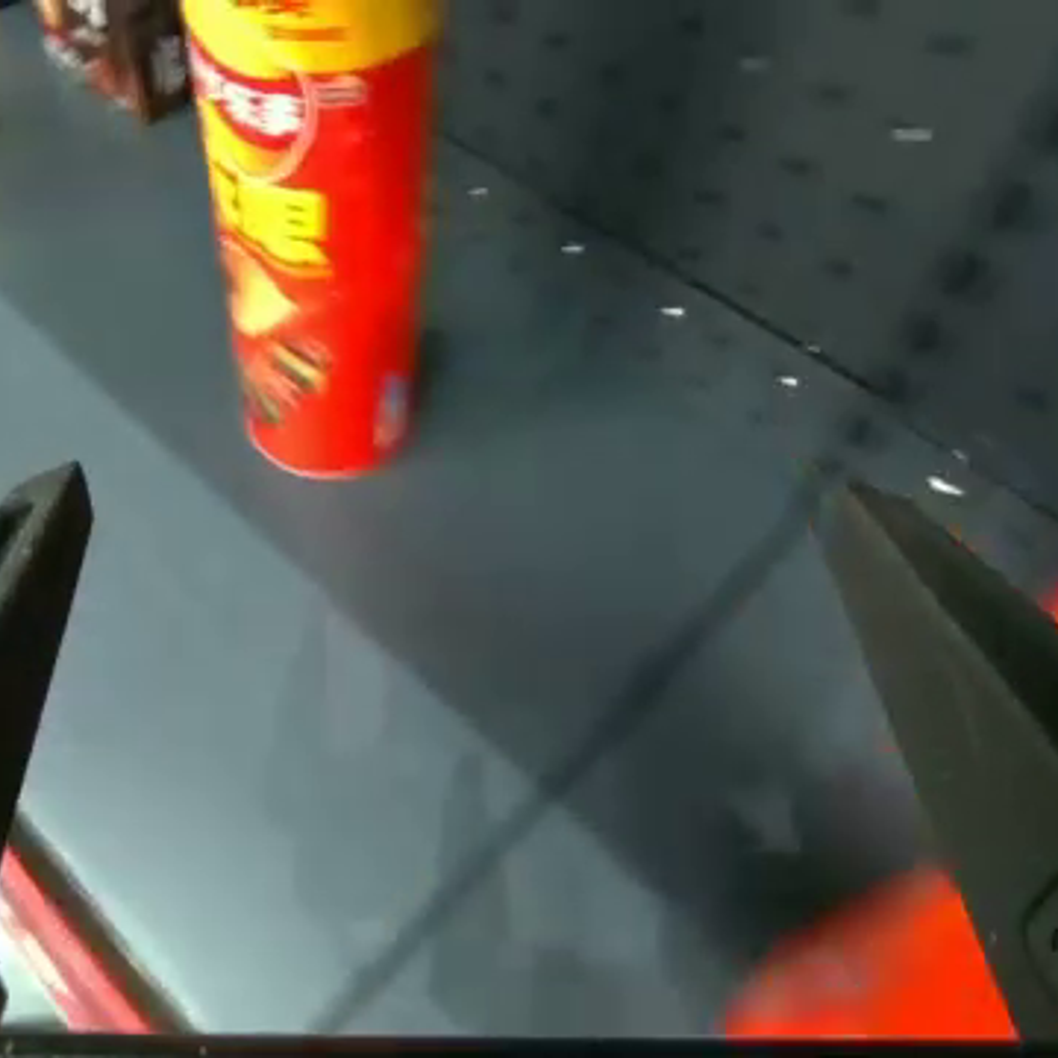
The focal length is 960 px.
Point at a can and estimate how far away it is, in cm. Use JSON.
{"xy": [310, 69], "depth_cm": 22.9}
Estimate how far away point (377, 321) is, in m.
0.31
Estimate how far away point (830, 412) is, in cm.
36.0
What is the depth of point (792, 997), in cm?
22.9
